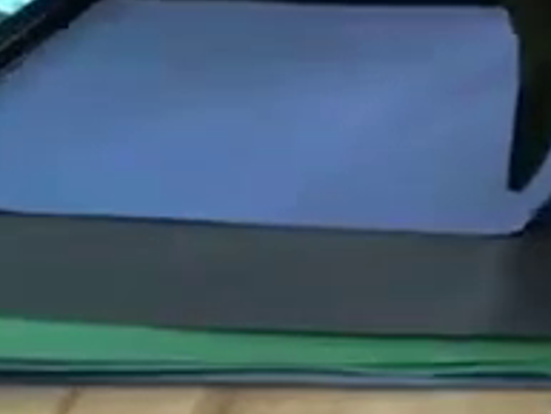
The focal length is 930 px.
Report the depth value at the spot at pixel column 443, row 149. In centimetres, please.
41.1cm.

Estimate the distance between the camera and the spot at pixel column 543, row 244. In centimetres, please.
33.9cm.

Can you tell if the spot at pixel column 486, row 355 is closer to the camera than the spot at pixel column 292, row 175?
Yep.

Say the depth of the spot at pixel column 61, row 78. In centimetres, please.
53.3cm.

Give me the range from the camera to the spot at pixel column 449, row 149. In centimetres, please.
41.0cm.

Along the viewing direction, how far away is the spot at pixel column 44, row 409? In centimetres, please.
31.9cm.

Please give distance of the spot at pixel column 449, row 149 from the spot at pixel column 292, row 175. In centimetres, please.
6.9cm.

